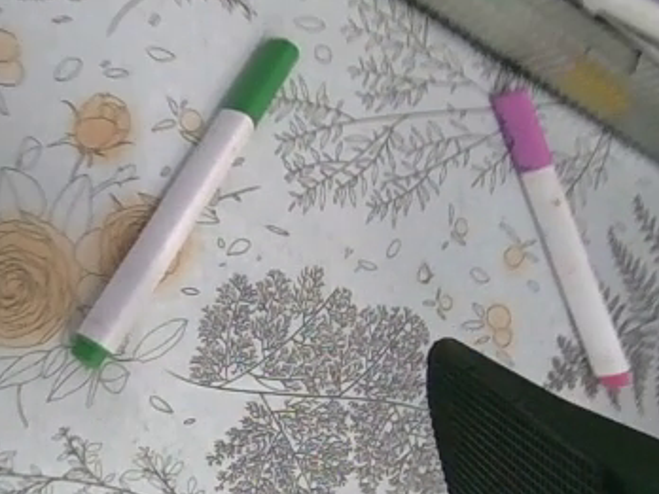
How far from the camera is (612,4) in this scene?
1.048 feet

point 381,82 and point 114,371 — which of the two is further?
point 381,82

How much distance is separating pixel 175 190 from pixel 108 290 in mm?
38

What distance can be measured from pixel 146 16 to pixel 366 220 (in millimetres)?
103

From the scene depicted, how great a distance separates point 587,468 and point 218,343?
0.607 feet

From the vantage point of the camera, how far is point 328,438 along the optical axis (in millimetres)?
283

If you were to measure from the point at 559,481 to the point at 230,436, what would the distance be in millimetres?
181

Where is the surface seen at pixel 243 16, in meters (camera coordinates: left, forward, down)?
(0.029, 0.271, -0.077)

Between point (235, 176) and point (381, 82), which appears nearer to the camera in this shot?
point (235, 176)

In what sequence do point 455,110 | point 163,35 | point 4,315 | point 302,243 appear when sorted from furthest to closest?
point 455,110 > point 302,243 > point 163,35 > point 4,315

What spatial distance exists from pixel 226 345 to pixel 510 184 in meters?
0.130

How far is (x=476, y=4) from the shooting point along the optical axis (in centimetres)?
28.5

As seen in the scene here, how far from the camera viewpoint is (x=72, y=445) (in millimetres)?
240

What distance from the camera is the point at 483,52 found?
32.0 cm

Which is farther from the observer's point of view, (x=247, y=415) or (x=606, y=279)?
(x=606, y=279)

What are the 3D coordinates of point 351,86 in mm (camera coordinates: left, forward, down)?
(-7, 291, -57)

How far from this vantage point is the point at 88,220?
0.244 metres

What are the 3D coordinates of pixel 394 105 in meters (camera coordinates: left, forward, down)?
(-0.022, 0.300, -0.051)

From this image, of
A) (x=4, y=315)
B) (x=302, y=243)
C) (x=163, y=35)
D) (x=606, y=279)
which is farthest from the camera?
(x=606, y=279)

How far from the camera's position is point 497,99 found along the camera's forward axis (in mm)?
317

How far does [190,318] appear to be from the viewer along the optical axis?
0.260 meters

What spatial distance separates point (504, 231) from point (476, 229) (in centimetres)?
1.3

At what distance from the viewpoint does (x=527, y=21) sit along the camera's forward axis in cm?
28.5
